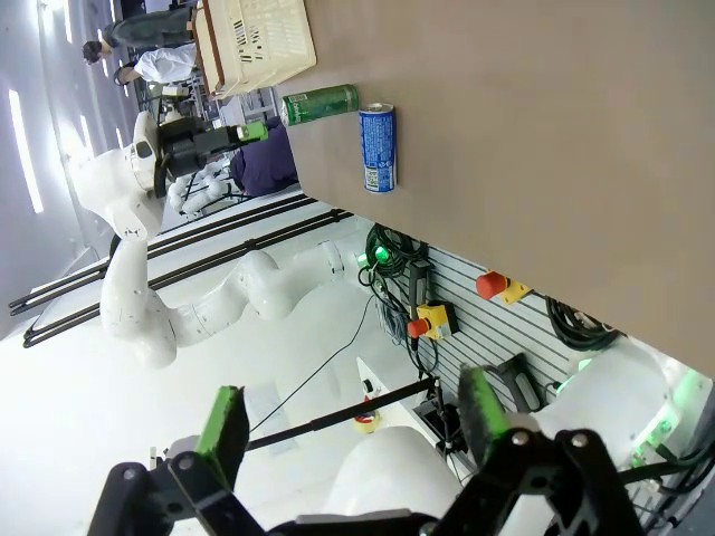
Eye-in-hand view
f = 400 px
Which of these two is further from the camera: the blue can @ (378,149), the basket @ (257,40)? The basket.
Which of these two is further from the camera: the green can @ (322,105), the worktop @ (559,135)? The green can.
Which of these two is further from the camera: the point at (293,352), the point at (76,158)? The point at (76,158).
Which of these two is further from the camera: the point at (298,73), the point at (103,24)? The point at (103,24).
Which of these two is further from the camera: the point at (175,19), the point at (287,211)? The point at (175,19).
What's the camera's distance to the point at (372,367)? Round it. Roughly 131cm.
Please compute the straight-line distance between the worktop @ (559,135) and the green can @ (322,105). Round it. Roughly 43cm.
